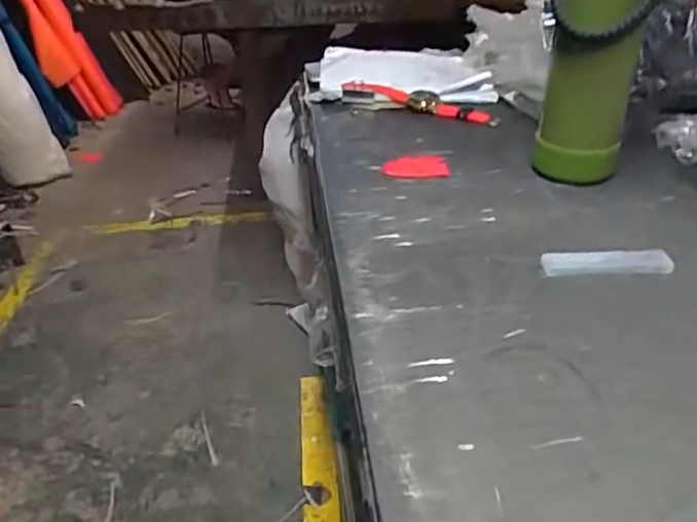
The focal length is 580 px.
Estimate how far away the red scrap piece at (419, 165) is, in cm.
69.7
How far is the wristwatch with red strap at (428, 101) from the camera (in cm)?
86.4
